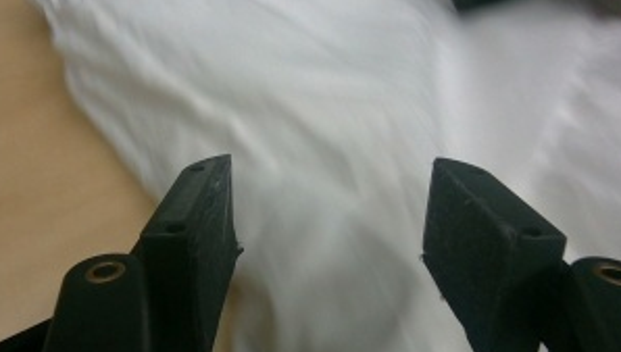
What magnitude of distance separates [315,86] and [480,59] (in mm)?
84

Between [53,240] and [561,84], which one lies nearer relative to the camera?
[53,240]

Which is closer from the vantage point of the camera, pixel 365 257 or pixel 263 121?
pixel 365 257

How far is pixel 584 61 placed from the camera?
22.1 cm

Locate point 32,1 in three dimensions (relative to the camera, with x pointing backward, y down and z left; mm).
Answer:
(-212, -85, 135)

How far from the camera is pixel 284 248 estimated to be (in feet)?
0.478

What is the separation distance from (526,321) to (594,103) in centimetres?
16.4

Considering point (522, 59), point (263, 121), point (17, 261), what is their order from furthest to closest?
point (522, 59)
point (263, 121)
point (17, 261)

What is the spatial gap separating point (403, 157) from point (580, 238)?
0.229 feet

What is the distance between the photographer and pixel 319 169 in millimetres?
170

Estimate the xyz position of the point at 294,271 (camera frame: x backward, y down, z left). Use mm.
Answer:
(-139, 29, 5)

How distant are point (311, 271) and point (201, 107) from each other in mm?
83

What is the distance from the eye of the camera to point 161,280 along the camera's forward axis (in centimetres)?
7.2

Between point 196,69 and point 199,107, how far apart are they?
0.020 meters

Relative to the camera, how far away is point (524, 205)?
0.271 feet

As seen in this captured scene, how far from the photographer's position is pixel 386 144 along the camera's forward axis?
0.176 meters

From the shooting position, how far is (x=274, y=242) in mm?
148

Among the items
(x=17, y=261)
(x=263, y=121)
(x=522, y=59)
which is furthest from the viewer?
(x=522, y=59)

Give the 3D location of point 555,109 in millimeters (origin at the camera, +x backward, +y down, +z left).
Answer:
(-200, -29, -106)

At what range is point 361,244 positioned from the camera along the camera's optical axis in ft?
0.491

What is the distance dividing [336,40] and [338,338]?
0.136 metres

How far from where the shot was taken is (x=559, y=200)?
0.176m
